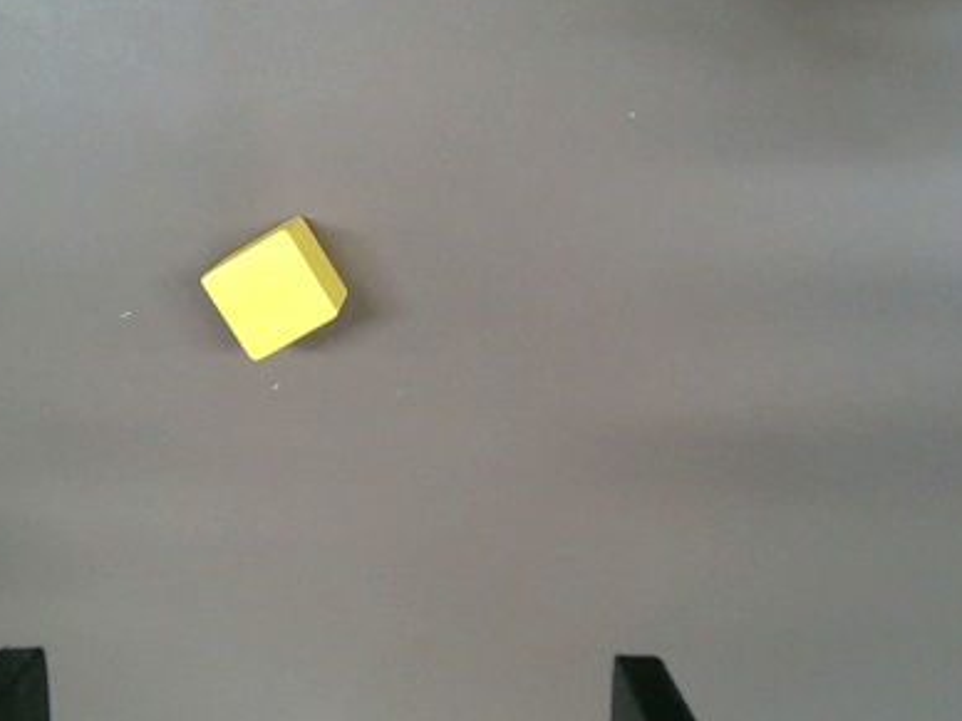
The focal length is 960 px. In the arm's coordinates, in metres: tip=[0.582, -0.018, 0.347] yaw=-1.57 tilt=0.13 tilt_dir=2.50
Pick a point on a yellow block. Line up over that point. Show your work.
Yellow block: at (278, 288)
Spot straight below the gripper: (426, 301)
Gap right in the picture ≈ -0.068 m
Gap up in the picture ≈ 0.015 m
Picture right, in the arm's axes = (cos(yaw), sin(yaw)) = (cos(-1.57), sin(-1.57)) = (0.001, -1.000)
Picture up, in the arm's axes = (-sin(yaw), cos(yaw)) = (1.000, 0.001)
Move = gap right × picture right + gap up × picture up = -0.068 × (0.001, -1.000) + 0.015 × (1.000, 0.001) = (0.015, 0.068) m
New position = tip + move = (0.582, -0.018) + (0.015, 0.068) = (0.597, 0.050) m
Length of the move = √(0.015² + 0.068²) = 0.070 m
Lined up already (within 0.02 m)? 0.070 ≥ 0.02, so no
